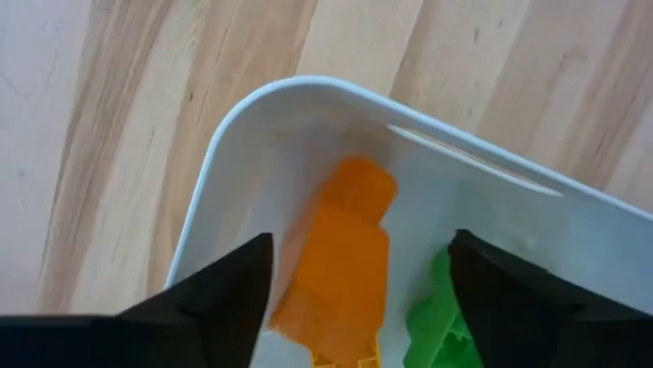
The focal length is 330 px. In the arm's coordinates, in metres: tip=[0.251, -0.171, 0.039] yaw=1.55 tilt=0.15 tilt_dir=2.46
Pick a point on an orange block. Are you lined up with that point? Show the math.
Orange block: at (342, 255)
Spot straight below the gripper: (359, 242)
Error right in the picture ≈ -0.006 m
Error up in the picture ≈ -0.002 m
Picture right, in the arm's axes = (cos(yaw), sin(yaw)) = (cos(1.55), sin(1.55)) = (0.021, 1.000)
Picture up, in the arm's axes = (-sin(yaw), cos(yaw)) = (-1.000, 0.021)
Move = error right × picture right + error up × picture up = -0.006 × (0.021, 1.000) + (-0.002) × (-1.000, 0.021) = (0.002, -0.006) m
Goal = tip + move = (0.251, -0.171) + (0.002, -0.006) = (0.253, -0.177) m
Distance to move = √(0.002² + (-0.006)²) = 0.006 m
Lined up (within 0.02 m)? 0.006 < 0.02, so yes
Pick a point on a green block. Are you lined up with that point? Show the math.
Green block: at (443, 317)
Spot straight below the gripper: (359, 242)
Error right in the picture ≈ 0.039 m
Error up in the picture ≈ -0.040 m
Picture right, in the arm's axes = (cos(yaw), sin(yaw)) = (cos(1.55), sin(1.55)) = (0.021, 1.000)
Picture up, in the arm's axes = (-sin(yaw), cos(yaw)) = (-1.000, 0.021)
Move = error right × picture right + error up × picture up = 0.039 × (0.021, 1.000) + (-0.040) × (-1.000, 0.021) = (0.041, 0.038) m
Goal = tip + move = (0.251, -0.171) + (0.041, 0.038) = (0.292, -0.133) m
Distance to move = √(0.041² + 0.038²) = 0.056 m
Lined up (within 0.02 m)? 0.056 ≥ 0.02, so no
